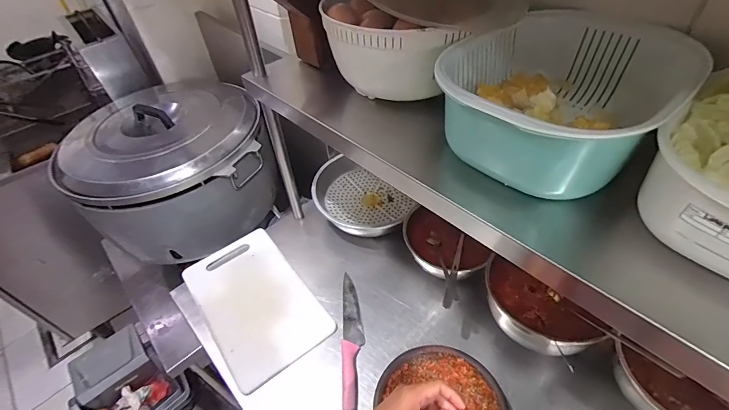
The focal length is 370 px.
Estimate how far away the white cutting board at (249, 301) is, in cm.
75.1
